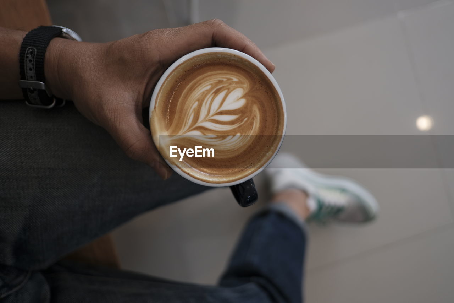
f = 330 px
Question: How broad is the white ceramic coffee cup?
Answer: 9.4 centimetres.

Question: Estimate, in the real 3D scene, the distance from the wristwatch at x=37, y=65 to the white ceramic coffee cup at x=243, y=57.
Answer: 15.3 centimetres.

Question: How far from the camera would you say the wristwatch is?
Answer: 24.1 centimetres.

